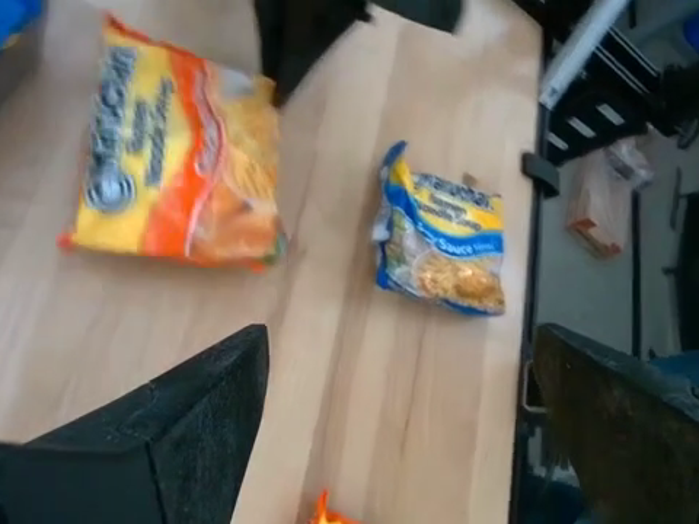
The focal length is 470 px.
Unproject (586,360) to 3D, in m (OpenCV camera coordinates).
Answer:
(0.044, 0.018, 0.086)

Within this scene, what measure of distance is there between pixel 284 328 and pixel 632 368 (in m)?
0.24

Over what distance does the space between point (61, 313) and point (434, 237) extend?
0.776 feet

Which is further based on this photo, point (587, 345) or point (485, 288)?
point (485, 288)

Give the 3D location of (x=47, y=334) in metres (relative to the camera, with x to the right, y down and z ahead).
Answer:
(-0.149, 0.036, 0.235)

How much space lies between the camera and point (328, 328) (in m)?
0.32

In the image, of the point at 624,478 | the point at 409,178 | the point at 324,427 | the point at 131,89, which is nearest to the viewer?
the point at 624,478

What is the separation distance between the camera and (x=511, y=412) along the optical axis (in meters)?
0.39

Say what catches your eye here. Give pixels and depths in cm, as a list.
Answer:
- blue-and-yellow packet [443,248]: 34.6 cm

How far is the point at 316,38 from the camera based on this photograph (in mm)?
281

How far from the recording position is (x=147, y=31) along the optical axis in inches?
11.66

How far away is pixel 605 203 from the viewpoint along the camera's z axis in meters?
1.90

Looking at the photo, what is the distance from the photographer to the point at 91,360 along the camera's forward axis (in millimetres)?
242

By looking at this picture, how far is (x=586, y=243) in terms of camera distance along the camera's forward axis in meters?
1.86

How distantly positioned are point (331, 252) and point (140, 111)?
0.477 feet

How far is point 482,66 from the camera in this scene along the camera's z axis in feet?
1.55

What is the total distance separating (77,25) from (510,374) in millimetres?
394

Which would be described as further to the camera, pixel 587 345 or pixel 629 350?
pixel 629 350
